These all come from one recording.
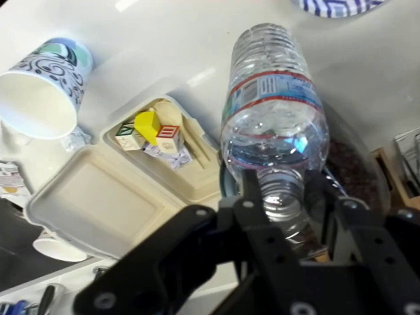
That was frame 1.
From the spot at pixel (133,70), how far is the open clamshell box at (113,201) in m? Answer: 0.257m
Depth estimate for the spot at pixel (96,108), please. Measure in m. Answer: 0.490m
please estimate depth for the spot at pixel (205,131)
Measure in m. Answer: 0.506m
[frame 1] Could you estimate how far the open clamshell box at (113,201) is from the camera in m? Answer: 0.586m
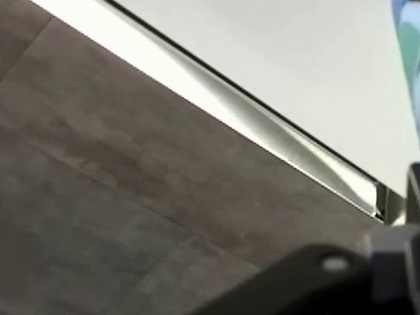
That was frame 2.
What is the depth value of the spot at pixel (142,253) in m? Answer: 1.542m
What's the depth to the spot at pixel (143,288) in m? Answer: 1.602m
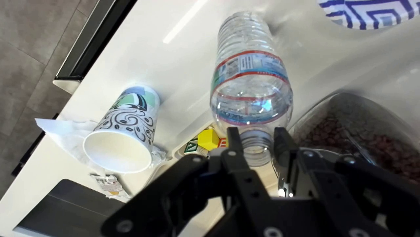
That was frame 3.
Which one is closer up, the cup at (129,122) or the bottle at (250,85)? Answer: The bottle
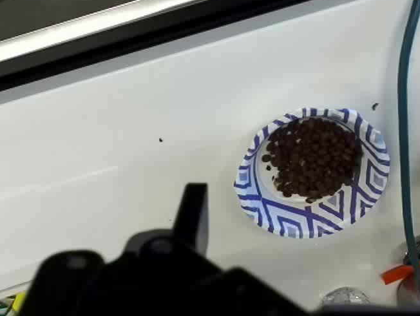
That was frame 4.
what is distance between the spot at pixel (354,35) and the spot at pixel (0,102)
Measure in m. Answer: 0.325m
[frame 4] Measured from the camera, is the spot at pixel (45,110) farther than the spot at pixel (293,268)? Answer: No
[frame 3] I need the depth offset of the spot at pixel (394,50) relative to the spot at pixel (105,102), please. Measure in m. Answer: -0.104m
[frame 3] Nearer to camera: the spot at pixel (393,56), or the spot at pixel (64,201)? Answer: The spot at pixel (393,56)
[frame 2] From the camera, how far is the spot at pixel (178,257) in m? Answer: 1.554m
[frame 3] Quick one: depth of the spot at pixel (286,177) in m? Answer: 0.143m
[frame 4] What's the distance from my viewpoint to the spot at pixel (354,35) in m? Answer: 0.413m
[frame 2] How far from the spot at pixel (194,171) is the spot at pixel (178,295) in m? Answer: 0.333m
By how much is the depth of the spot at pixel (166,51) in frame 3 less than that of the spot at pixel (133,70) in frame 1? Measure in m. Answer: 0.107m
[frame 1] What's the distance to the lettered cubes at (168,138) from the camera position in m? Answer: 0.463m
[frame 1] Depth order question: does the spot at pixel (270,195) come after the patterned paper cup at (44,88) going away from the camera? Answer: No
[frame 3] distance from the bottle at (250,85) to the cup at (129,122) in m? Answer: 0.182m
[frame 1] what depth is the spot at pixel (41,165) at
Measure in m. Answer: 0.580m
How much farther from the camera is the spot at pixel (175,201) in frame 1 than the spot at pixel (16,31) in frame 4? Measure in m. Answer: 0.104m
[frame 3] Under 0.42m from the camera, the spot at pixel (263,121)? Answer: Yes
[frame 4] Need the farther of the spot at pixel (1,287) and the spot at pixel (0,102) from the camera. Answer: The spot at pixel (1,287)
